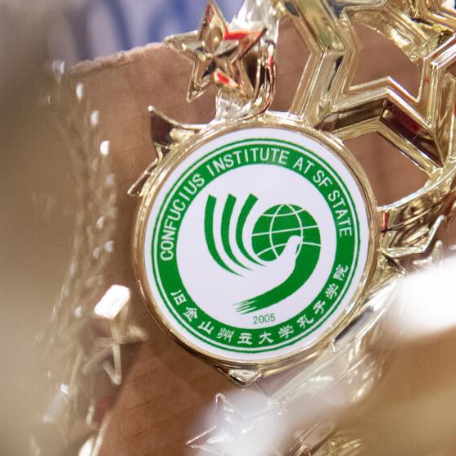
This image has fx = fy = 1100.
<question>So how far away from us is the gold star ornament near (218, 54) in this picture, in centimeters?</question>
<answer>22.2 centimeters</answer>
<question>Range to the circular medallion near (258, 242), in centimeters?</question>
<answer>23.2 centimeters</answer>
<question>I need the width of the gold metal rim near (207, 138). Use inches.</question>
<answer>2.1 inches</answer>
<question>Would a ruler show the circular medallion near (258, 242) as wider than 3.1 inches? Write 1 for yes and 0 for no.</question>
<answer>0</answer>
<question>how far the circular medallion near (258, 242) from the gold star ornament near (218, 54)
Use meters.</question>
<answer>0.040 meters</answer>
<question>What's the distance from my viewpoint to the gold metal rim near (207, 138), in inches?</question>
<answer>8.9 inches</answer>
